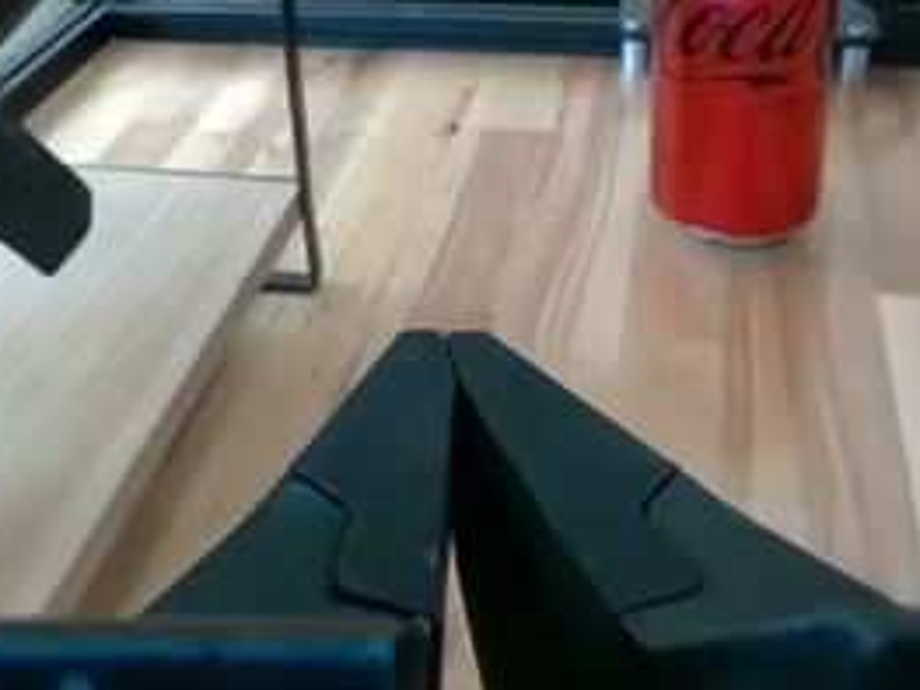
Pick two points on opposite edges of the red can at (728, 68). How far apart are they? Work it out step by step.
Real span ≈ 6.1 cm
Endpoints: (655, 66), (830, 72)
Span in the image = √((830 − 655)² + (72 − 66)²) = 175 px
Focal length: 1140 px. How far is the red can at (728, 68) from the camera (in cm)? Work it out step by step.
Depth = focal length × real span ÷ span in the image = 1140 × 6.1 ÷ 175 = 39.7 cm
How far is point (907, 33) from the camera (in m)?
0.56
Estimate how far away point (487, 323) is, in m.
0.41
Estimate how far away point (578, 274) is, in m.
0.43
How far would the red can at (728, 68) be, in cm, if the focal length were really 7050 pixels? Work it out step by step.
Depth = focal length × real span ÷ span in the image = 7050 × 6.1 ÷ 175 = 245.7 cm
